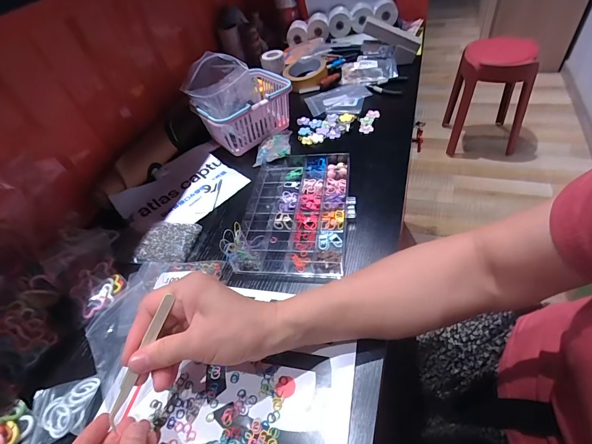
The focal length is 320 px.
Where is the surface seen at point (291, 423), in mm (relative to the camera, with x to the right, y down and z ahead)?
(-4, 178, 283)

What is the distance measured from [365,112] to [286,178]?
0.215m

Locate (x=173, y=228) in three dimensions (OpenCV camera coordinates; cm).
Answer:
(-17.4, 0.9, 45.2)

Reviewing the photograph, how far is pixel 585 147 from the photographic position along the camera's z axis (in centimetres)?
137.7

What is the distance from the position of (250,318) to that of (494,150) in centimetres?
161.4

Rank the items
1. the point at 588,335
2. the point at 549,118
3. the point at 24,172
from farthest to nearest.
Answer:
the point at 549,118
the point at 24,172
the point at 588,335

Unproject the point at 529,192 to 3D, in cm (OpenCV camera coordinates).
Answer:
(93.3, -11.9, 127.5)

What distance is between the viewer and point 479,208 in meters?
1.282

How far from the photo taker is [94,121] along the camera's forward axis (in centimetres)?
51.4

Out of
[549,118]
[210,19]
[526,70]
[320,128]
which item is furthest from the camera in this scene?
[549,118]

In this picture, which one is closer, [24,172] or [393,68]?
[24,172]

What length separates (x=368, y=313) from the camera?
0.289m

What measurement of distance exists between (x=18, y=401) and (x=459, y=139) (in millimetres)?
1650

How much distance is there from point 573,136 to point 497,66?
0.587 meters

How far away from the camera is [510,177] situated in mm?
1345

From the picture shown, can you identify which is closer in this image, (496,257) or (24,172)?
(496,257)

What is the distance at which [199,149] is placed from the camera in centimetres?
59.2

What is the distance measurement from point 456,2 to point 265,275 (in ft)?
7.612

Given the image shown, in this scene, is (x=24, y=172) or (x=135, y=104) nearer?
(x=24, y=172)

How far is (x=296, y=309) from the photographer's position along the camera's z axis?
0.919ft

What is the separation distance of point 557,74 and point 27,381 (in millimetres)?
2186

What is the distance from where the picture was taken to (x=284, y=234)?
431 millimetres

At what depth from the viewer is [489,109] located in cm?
159.2
